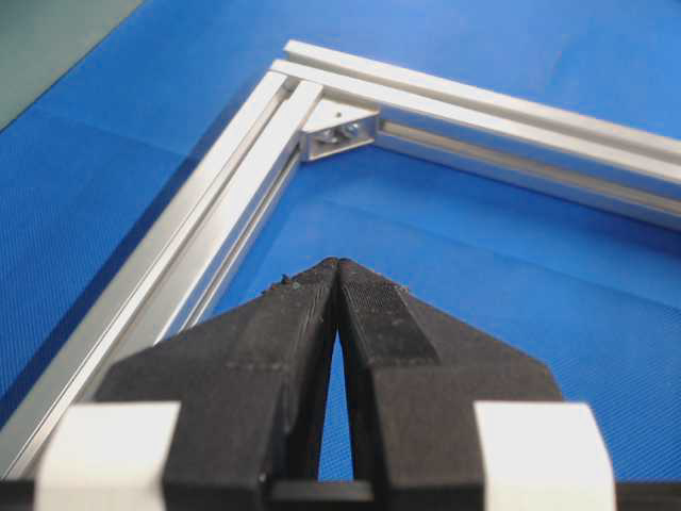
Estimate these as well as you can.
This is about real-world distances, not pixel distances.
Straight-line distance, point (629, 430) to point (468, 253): 84 millimeters.
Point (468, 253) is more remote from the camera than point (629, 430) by 46 millimeters.
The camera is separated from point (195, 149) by 296 millimeters.
